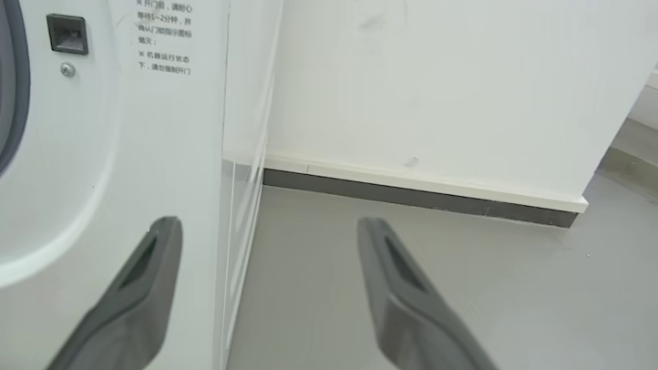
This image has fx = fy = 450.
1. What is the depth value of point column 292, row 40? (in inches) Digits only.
33.0
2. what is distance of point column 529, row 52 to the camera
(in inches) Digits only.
32.8
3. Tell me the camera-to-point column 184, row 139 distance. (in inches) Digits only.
10.8
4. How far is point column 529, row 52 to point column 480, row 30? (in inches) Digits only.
3.7
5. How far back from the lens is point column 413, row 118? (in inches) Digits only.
36.0
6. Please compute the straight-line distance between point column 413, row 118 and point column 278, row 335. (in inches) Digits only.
19.4
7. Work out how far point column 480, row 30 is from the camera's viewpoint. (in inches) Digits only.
32.2
